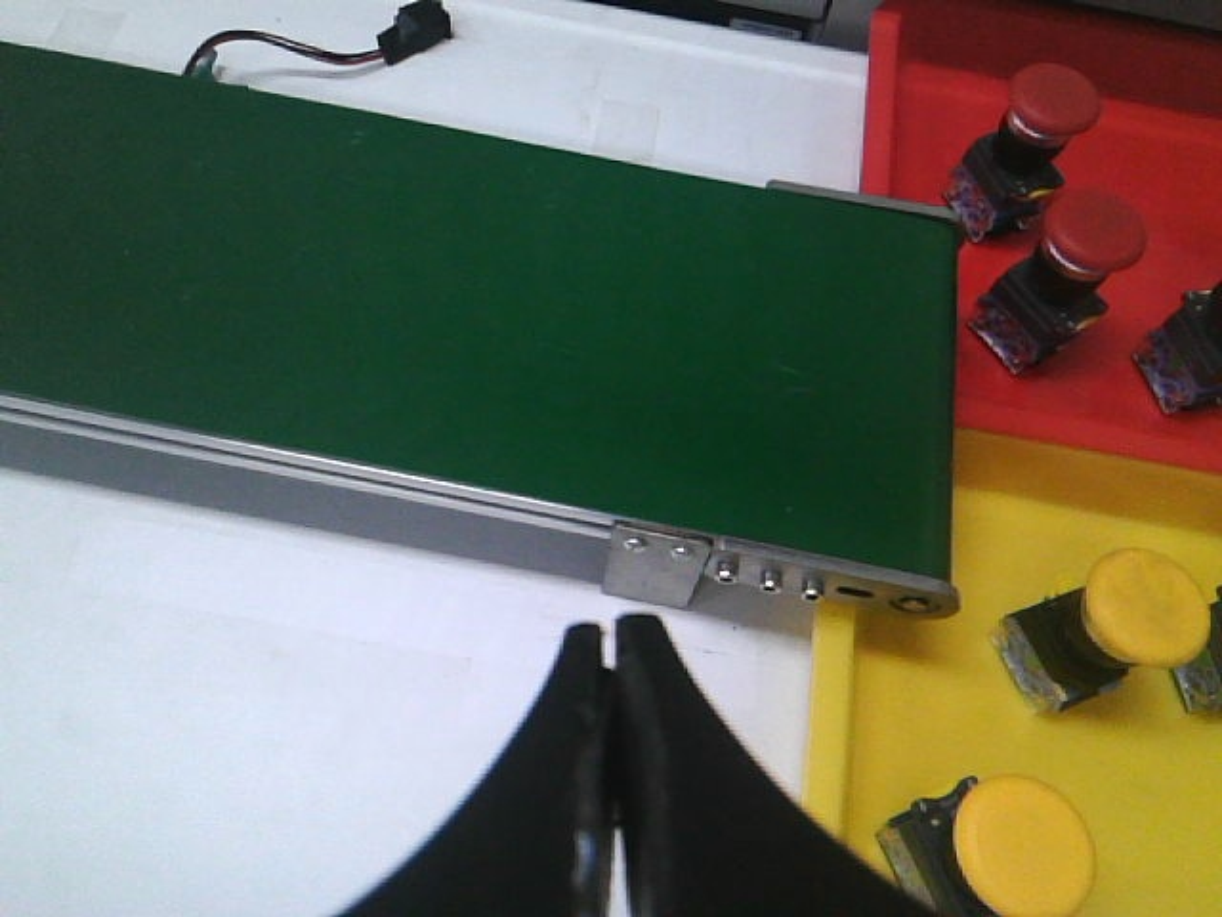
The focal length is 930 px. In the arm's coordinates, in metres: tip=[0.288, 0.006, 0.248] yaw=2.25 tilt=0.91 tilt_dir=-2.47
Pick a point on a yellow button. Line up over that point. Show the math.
Yellow button: pixel (1142, 606)
Going straight down, the gripper lands at: (626, 894)
Gap right in the picture ≈ 0.161 m
Gap up in the picture ≈ 0.068 m
Picture right, in the arm's axes = (cos(yaw), sin(yaw)) = (cos(2.25), sin(2.25)) = (-0.628, 0.778)
Picture up, in the arm's axes = (-sin(yaw), cos(yaw)) = (-0.778, -0.628)
Move = gap right × picture right + gap up × picture up = 0.161 × (-0.628, 0.778) + 0.068 × (-0.778, -0.628) = (-0.154, 0.083) m
New position = tip + move = (0.288, 0.006) + (-0.154, 0.083) = (0.134, 0.089) m
Distance to move = √((-0.154)² + 0.083²) = 0.175 m
Lined up to begin with (within 0.02 m)? 0.175 ≥ 0.02, so no
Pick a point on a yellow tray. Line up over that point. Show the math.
Yellow tray: pixel (919, 707)
Going straight down, the gripper lands at: (626, 894)
Gap right in the picture ≈ 0.110 m
Gap up in the picture ≈ 0.058 m
Picture right, in the arm's axes = (cos(yaw), sin(yaw)) = (cos(2.25), sin(2.25)) = (-0.628, 0.778)
Picture up, in the arm's axes = (-sin(yaw), cos(yaw)) = (-0.778, -0.628)
Move = gap right × picture right + gap up × picture up = 0.110 × (-0.628, 0.778) + 0.058 × (-0.778, -0.628) = (-0.114, 0.049) m
New position = tip + move = (0.288, 0.006) + (-0.114, 0.049) = (0.174, 0.055) m
Distance to move = √((-0.114)² + 0.049²) = 0.124 m
Lined up to begin with (within 0.02 m)? 0.124 ≥ 0.02, so no
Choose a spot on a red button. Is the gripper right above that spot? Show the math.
Red button: pixel (1054, 100)
Going straight down, the gripper lands at: (626, 894)
Gap right in the picture ≈ 0.187 m
Gap up in the picture ≈ 0.281 m
Picture right, in the arm's axes = (cos(yaw), sin(yaw)) = (cos(2.25), sin(2.25)) = (-0.628, 0.778)
Picture up, in the arm's axes = (-sin(yaw), cos(yaw)) = (-0.778, -0.628)
Move = gap right × picture right + gap up × picture up = 0.187 × (-0.628, 0.778) + 0.281 × (-0.778, -0.628) = (-0.336, -0.031) m
New position = tip + move = (0.288, 0.006) + (-0.336, -0.031) = (-0.048, -0.025) m
Distance to move = √((-0.336)² + (-0.031)²) = 0.337 m
Lined up (within 0.02 m)? 0.337 ≥ 0.02, so no
